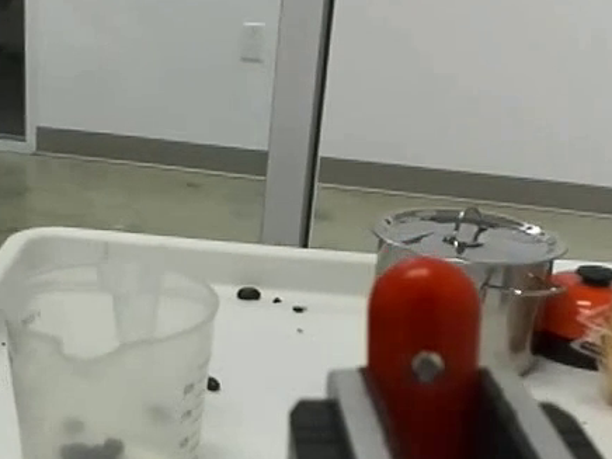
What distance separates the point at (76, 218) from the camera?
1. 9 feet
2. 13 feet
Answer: 1.
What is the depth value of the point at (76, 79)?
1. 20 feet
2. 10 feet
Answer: 2.
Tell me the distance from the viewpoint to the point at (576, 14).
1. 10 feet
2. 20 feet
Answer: 1.
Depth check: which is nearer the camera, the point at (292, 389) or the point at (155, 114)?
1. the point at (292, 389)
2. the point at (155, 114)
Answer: 1.
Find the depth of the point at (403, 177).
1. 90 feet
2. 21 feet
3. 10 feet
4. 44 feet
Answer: 3.
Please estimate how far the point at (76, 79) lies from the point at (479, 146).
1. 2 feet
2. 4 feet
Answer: 2.
